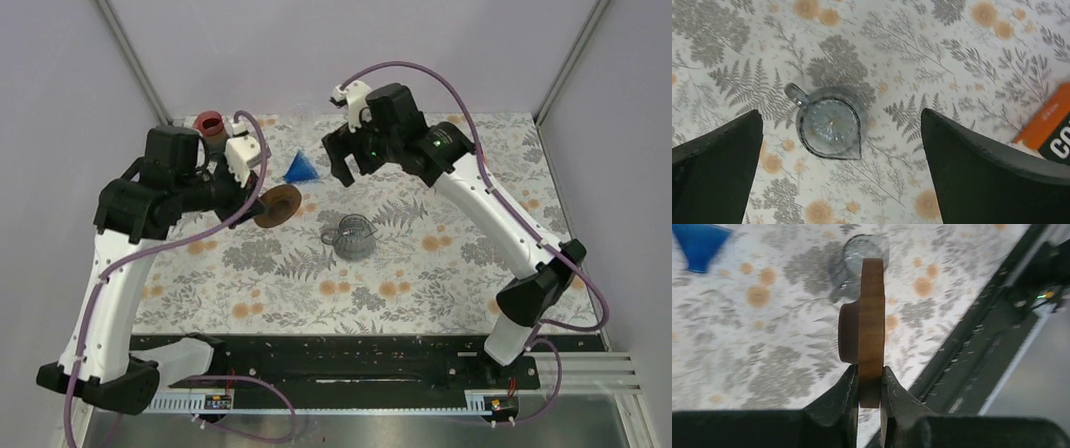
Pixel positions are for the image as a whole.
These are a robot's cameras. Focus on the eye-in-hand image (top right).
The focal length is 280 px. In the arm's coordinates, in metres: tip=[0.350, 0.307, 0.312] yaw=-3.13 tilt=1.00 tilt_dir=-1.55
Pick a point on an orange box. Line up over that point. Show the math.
Orange box: at (1056, 128)
Where the gripper would land: (845, 116)
Offset right in the picture: about 0.291 m
Offset up in the picture: about -0.018 m
Picture right, in the arm's axes = (cos(yaw), sin(yaw)) = (cos(-3.13), sin(-3.13)) = (-1.000, -0.012)
Picture up, in the arm's axes = (-sin(yaw), cos(yaw)) = (0.012, -1.000)
Move = offset right * picture right + offset up * picture up = 0.291 * (-1.000, -0.012) + (-0.018) * (0.012, -1.000) = (-0.291, 0.015) m
Goal = tip + move = (0.350, 0.307) + (-0.291, 0.015) = (0.059, 0.322) m
Distance to move = sqrt((-0.291)^2 + 0.015^2) = 0.291 m
Lined up to begin with (within 0.02 m)? 0.291 >= 0.02, so no
